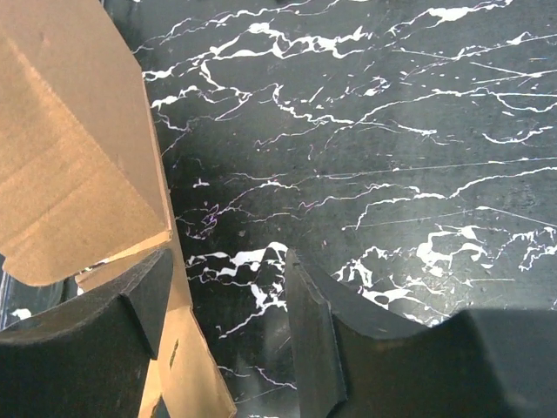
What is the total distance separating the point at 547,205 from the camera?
0.260 m

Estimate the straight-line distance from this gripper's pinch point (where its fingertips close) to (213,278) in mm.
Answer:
176

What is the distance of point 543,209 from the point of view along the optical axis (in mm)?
260

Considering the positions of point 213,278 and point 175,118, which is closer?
point 213,278

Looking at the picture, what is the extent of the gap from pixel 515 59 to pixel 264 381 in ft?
0.984

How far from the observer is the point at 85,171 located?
0.105 metres

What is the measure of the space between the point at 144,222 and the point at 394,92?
249 mm

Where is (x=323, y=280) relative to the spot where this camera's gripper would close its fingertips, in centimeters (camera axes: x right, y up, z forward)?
(3.4, -0.1, -3.9)

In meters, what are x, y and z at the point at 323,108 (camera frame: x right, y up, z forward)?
(0.037, 0.084, 0.323)

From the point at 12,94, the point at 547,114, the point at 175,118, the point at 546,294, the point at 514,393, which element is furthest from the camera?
the point at 175,118

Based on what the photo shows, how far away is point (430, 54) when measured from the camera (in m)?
0.306

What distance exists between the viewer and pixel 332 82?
326 mm

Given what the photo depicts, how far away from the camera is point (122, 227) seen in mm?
119

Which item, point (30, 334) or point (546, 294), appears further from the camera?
point (546, 294)

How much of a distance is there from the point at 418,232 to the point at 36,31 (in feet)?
0.829

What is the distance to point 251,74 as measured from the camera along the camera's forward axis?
0.352 m

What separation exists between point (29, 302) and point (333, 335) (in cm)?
41.3

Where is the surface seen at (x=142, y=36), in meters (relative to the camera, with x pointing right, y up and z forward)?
(-0.152, 0.192, 0.408)

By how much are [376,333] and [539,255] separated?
0.241m

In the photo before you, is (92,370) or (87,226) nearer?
(92,370)

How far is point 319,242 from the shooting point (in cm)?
29.7

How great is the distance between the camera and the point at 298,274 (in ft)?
0.371

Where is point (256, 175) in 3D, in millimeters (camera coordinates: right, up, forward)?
(-20, 29, 326)

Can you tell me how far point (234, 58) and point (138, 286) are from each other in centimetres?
31.1

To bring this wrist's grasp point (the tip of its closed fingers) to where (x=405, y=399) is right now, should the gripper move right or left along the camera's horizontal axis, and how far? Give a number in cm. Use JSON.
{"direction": "right", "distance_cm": 3.7}

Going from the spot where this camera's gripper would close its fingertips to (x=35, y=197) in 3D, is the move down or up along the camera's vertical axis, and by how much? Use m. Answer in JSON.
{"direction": "up", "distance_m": 0.023}

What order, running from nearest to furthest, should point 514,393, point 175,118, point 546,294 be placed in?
point 514,393 < point 546,294 < point 175,118
